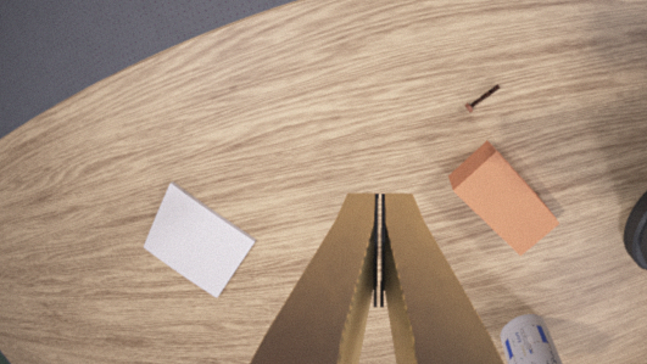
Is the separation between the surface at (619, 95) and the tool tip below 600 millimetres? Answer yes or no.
yes
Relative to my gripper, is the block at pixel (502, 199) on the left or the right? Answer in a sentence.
The block at pixel (502, 199) lies to the gripper's right.
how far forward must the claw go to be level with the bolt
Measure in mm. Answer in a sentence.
The approach-axis offset between the TCP and the bolt is 140 millimetres.
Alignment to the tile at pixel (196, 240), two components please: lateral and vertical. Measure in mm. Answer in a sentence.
To face the tile at pixel (196, 240) head-on, the hand should translate 159 millimetres left and 107 millimetres down.
